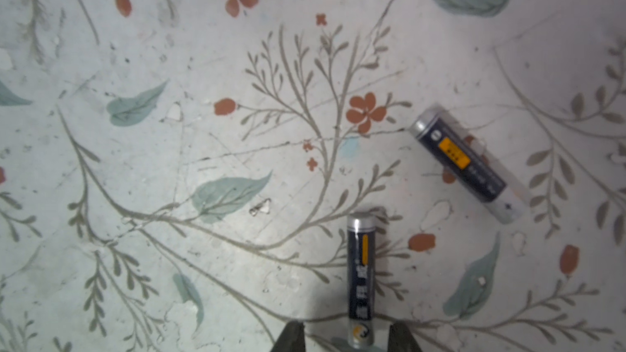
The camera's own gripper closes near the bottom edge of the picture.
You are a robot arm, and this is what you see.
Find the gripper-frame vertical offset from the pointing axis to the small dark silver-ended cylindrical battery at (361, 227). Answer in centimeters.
up 3.3

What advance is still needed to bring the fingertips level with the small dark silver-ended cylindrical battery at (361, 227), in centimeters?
1.4

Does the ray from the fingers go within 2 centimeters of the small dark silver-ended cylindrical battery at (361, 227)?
No.

